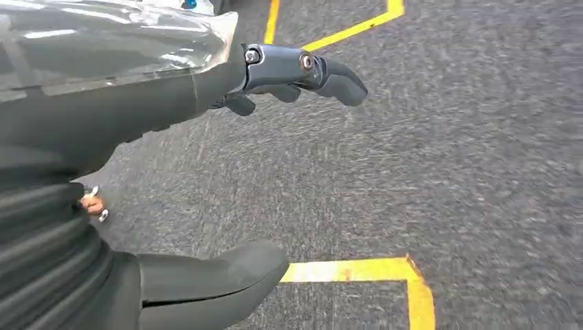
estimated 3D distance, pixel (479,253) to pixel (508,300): 7.5 centimetres
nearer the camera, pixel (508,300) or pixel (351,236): pixel (508,300)
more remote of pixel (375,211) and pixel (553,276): pixel (375,211)
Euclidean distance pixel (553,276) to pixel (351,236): 31.5 centimetres
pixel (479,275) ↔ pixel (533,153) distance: 23.8 centimetres
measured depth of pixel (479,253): 48.9 centimetres
